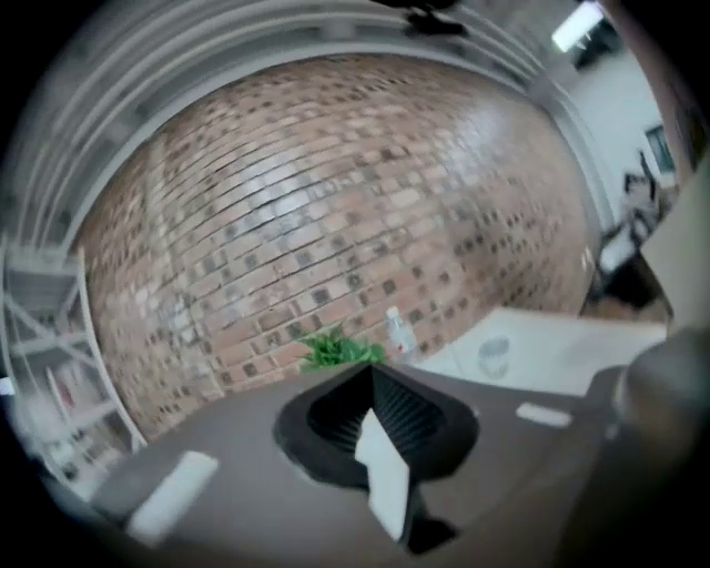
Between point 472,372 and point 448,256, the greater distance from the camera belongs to point 448,256.
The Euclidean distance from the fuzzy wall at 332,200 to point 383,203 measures 17 centimeters.
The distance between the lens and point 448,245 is 56 centimeters.
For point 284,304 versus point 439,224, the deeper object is point 439,224.
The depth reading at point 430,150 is 60 centimeters.
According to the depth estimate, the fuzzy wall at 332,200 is 51 centimeters from the camera.
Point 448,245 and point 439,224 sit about 8 centimeters from each other.
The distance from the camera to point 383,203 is 53 centimeters.
